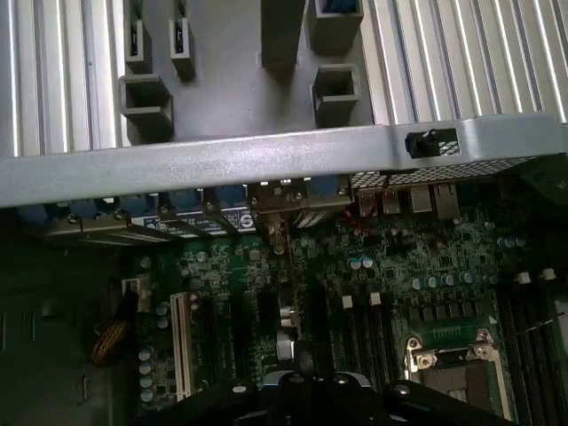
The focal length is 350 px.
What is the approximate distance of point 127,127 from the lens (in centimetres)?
29.0

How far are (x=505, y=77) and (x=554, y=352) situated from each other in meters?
0.243

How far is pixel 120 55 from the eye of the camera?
12.03 inches

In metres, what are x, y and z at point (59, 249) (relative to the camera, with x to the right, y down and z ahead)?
(-0.118, 0.017, 0.182)

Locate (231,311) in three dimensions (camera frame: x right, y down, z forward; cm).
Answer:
(-3.9, 7.1, 26.0)

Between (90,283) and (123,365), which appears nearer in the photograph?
(90,283)

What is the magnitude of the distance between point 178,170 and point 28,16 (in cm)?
30.9

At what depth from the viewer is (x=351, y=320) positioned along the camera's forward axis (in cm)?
26.1

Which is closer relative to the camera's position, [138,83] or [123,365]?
[123,365]

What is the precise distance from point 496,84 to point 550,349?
233 millimetres

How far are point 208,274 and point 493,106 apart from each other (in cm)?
29.5

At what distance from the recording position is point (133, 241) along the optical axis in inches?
9.02

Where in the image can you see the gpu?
(286,294)

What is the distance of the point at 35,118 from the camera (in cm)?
29.1

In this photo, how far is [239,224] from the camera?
21.7cm

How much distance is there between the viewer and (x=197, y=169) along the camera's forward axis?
0.118 m

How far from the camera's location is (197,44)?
0.994ft

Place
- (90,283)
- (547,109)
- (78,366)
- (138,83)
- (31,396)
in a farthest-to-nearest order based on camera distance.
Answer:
(547,109) → (138,83) → (90,283) → (78,366) → (31,396)
